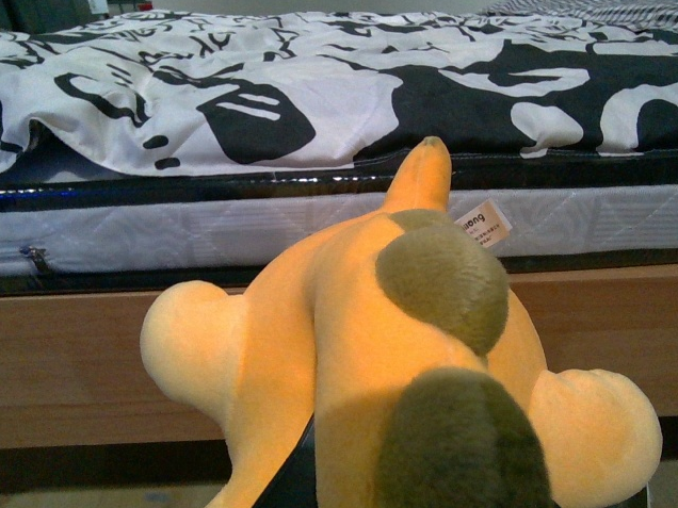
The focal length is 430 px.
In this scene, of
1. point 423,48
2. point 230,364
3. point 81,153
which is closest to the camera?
point 230,364

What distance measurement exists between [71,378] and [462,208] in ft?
1.110

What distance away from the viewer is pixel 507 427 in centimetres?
4.2

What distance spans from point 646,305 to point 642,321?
0.017 metres

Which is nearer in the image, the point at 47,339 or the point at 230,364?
the point at 230,364

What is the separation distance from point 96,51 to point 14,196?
18.2 cm

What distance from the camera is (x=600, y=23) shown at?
0.842m

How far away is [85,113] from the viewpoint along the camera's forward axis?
0.872 ft

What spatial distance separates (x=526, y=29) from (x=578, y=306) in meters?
0.666

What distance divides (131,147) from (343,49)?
37.3 centimetres

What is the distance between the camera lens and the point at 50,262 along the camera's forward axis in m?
0.296

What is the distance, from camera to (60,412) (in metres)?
0.365

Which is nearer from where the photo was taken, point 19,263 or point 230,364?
point 230,364

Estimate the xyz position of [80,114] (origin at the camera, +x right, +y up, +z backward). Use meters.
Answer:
(-0.161, 0.087, -0.263)

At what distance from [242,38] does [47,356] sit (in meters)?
0.509

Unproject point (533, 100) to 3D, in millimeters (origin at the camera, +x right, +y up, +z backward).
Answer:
(143, 113, -311)

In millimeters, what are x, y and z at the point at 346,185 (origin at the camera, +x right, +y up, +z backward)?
(5, 46, -287)

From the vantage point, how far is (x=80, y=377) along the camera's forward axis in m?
0.346

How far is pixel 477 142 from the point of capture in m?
0.287

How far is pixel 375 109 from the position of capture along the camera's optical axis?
11.74 inches

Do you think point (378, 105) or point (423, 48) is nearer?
point (378, 105)

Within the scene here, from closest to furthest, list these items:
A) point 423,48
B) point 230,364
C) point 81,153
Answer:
point 230,364
point 81,153
point 423,48

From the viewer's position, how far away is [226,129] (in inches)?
11.08
